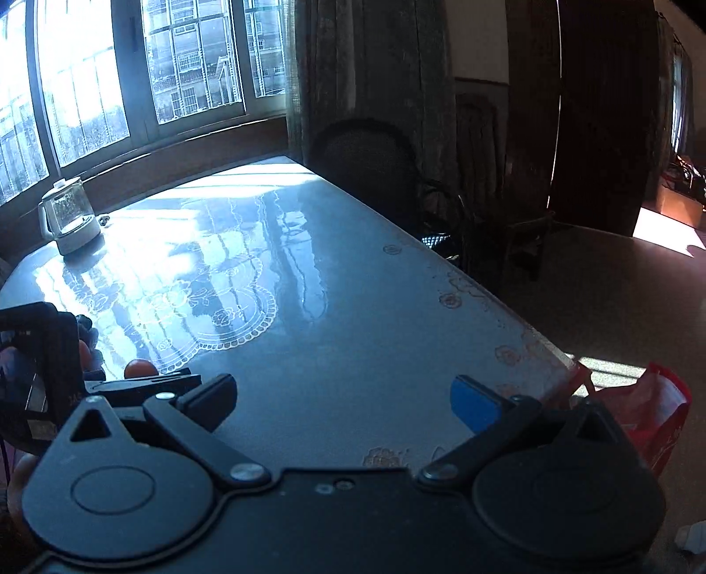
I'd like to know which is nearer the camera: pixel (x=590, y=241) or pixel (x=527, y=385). pixel (x=527, y=385)
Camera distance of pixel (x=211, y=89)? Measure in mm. 1099
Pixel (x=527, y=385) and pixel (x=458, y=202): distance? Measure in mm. 1041
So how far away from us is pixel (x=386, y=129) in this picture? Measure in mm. 1265
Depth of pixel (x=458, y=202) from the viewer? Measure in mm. 1146
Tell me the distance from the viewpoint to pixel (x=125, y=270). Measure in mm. 472
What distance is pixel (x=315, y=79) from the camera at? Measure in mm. 1044
